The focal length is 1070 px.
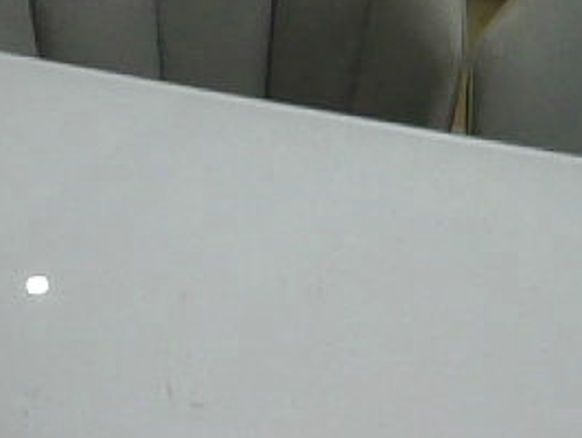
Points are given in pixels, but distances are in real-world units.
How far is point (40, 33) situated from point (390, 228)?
0.605 m

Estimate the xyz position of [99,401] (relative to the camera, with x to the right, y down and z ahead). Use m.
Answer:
(-0.104, 0.100, 0.584)

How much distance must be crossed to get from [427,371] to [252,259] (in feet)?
0.534

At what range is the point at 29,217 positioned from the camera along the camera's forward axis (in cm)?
77.0

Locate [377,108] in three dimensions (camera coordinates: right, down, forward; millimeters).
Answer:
(91, -116, 1141)

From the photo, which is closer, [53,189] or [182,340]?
[182,340]

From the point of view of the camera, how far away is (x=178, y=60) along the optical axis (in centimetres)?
125.3

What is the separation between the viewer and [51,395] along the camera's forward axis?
58.8 centimetres

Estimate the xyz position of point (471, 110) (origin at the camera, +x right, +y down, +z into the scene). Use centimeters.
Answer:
(17.8, -10.6, 106.0)

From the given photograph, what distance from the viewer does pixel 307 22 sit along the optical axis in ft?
3.948

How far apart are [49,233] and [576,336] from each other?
362 millimetres

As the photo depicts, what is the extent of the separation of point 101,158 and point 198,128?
0.091m

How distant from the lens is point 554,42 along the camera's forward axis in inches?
41.44

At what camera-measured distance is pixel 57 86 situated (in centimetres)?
97.6

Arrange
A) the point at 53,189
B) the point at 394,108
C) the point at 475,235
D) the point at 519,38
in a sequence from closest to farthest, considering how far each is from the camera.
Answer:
the point at 475,235, the point at 53,189, the point at 519,38, the point at 394,108

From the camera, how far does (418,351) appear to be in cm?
62.4

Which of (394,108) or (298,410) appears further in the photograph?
(394,108)

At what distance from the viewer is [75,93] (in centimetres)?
96.1

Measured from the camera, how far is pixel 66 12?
119.6 centimetres

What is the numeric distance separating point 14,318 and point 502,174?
380 millimetres

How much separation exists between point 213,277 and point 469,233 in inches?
7.23

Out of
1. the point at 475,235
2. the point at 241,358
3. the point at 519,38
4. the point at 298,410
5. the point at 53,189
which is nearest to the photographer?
the point at 298,410
